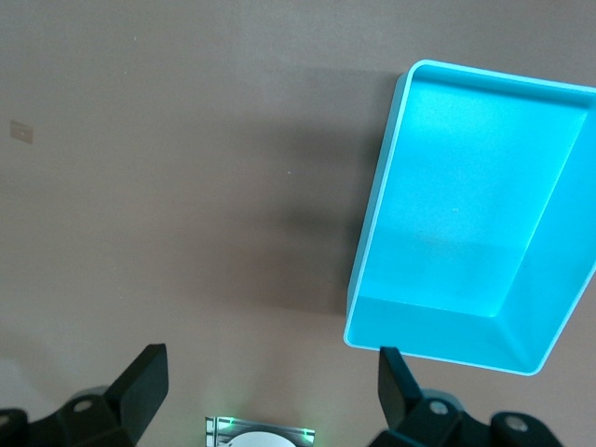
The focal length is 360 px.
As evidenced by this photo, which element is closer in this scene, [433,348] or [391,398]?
[391,398]

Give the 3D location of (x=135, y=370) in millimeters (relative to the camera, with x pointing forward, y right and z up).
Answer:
(126, -58, -51)

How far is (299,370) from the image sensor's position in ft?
1.926

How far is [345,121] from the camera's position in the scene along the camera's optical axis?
1.416 ft

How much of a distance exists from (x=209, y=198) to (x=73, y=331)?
1.141ft

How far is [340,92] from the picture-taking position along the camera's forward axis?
1.376ft

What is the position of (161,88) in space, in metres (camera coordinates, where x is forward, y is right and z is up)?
(0.432, -0.167, 0.165)

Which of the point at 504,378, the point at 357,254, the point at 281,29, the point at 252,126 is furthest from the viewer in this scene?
the point at 504,378

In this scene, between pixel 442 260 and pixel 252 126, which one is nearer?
pixel 252 126

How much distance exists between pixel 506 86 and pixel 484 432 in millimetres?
374

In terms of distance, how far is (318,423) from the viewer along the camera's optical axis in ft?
2.076

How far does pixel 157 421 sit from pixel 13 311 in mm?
312

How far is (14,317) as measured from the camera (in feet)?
1.926

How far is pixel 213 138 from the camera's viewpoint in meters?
0.451

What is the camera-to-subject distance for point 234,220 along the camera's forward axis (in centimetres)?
49.2

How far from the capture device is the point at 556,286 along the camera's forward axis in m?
0.413

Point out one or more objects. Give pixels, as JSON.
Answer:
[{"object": "teal bin", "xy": [373, 233]}]

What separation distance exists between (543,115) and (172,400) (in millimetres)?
708
